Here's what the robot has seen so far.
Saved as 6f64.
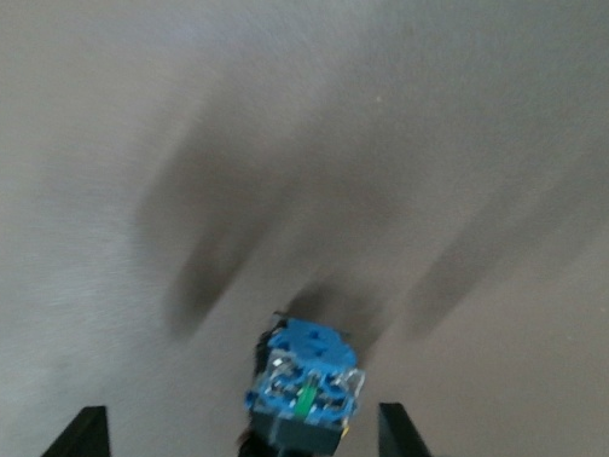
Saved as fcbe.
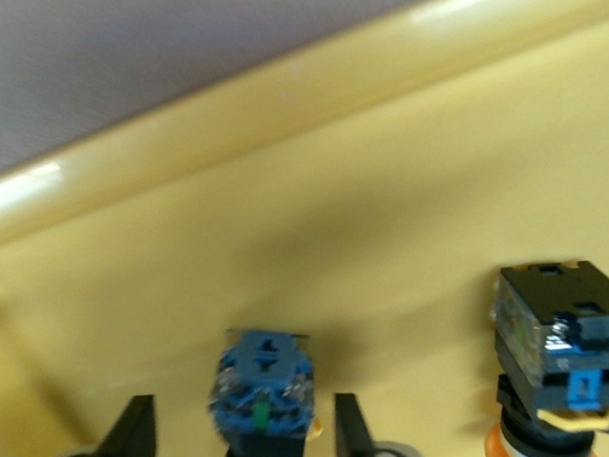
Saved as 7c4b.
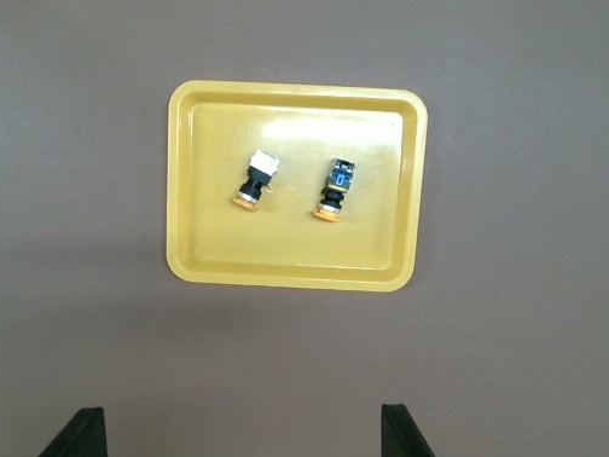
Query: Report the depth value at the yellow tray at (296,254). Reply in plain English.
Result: It's 65.7 centimeters away.
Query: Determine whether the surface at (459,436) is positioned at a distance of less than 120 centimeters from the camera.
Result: yes
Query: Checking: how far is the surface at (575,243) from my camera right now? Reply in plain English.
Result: Around 66.3 centimeters.
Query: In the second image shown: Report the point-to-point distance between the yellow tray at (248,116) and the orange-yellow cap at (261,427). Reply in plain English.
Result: It comes to 10.6 centimeters.
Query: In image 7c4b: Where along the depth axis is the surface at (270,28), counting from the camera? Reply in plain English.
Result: It's about 62.1 centimeters away.
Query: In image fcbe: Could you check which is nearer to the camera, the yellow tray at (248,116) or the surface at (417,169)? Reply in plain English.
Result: Should be the yellow tray at (248,116).
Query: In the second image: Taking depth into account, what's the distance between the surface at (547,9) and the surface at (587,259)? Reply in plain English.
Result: It comes to 9.0 centimeters.
